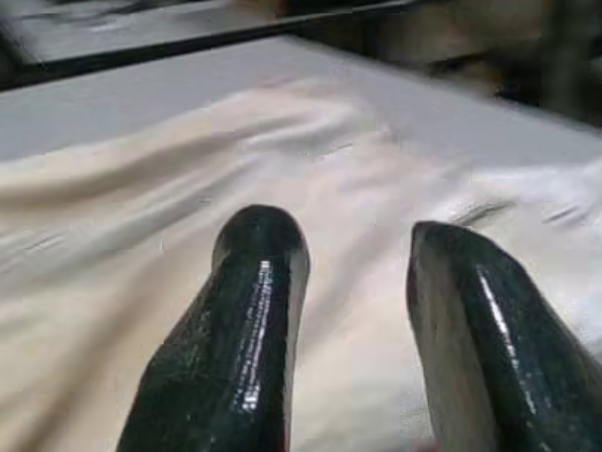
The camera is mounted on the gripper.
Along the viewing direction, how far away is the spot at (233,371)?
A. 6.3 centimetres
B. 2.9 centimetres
A
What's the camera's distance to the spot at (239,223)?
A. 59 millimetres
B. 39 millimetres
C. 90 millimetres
C
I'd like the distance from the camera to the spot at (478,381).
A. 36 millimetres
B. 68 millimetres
B
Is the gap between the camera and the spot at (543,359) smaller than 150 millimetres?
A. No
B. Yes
B
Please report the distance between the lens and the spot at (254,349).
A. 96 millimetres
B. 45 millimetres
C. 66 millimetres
C
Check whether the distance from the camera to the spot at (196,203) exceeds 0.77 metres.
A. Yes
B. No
B
